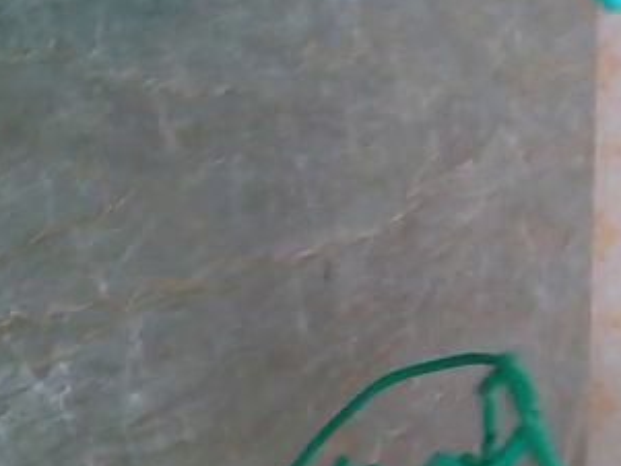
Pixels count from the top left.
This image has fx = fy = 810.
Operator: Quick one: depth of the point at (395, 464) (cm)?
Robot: 33.0 cm
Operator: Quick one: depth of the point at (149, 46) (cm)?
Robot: 21.9 cm
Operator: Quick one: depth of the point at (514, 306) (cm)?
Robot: 44.9 cm
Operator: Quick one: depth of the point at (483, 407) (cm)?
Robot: 38.7 cm
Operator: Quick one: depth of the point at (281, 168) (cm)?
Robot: 26.8 cm
